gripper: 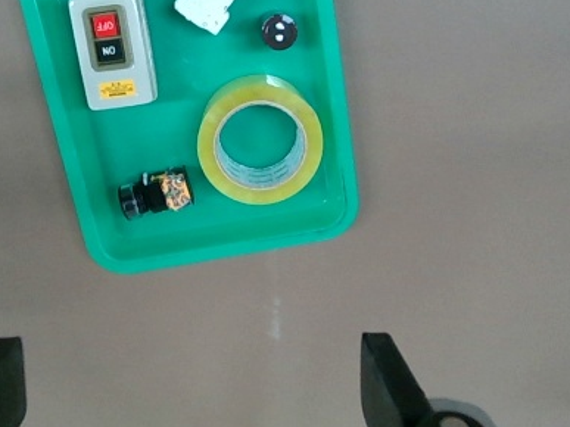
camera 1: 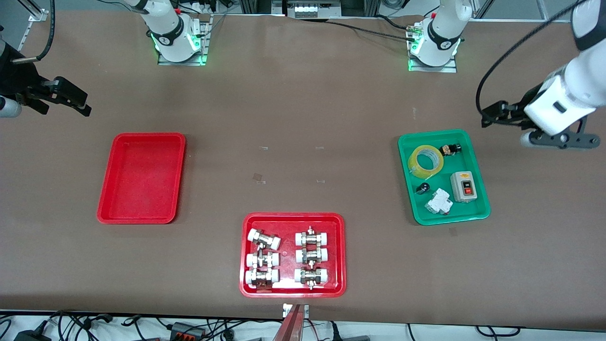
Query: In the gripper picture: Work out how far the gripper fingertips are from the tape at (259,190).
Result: around 35.5 cm
